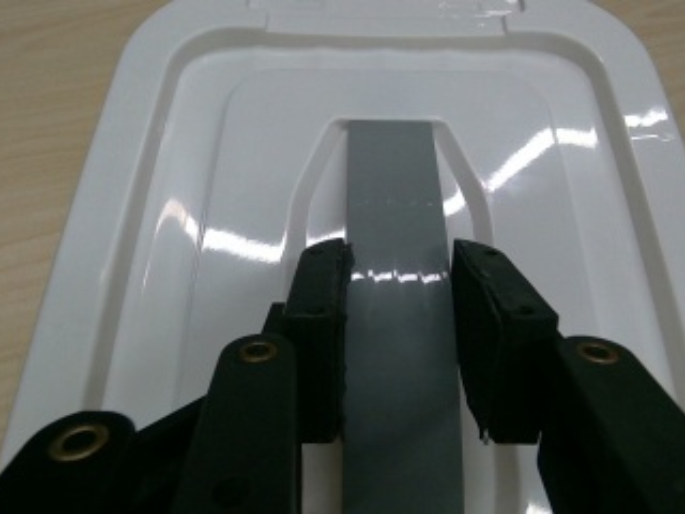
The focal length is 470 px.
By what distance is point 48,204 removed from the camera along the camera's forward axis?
20.6cm

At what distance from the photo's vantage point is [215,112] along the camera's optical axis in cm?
14.2

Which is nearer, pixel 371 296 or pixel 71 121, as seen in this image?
pixel 371 296

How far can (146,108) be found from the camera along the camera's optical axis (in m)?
0.131

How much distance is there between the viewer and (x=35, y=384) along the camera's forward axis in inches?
3.66

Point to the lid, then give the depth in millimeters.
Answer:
(172,161), 131 millimeters

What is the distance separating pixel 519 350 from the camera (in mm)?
74

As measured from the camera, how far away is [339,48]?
0.156m

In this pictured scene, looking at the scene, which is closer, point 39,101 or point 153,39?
point 153,39

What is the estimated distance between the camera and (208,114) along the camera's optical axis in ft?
0.464

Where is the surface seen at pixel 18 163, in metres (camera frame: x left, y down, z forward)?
(0.147, -0.042, 0.215)

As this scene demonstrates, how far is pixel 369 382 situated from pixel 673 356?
0.067 metres

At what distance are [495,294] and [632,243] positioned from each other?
0.062m

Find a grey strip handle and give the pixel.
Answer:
[392,193]

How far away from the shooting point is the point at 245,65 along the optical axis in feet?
0.501

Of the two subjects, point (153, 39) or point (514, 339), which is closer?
point (514, 339)

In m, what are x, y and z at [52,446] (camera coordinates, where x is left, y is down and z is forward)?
(0.034, 0.022, 0.055)

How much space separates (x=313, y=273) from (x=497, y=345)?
0.120ft
